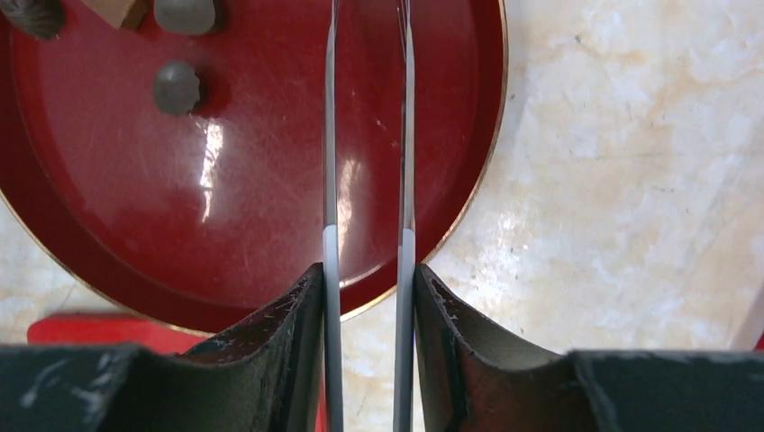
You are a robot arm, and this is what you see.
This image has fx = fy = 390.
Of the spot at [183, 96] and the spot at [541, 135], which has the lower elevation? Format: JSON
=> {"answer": "spot at [541, 135]"}
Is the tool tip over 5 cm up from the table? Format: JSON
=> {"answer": true}
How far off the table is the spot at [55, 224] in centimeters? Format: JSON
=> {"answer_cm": 1.6}
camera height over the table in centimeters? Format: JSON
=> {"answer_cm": 23.6}
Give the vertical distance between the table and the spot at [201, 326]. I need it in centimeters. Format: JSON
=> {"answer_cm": 2.3}
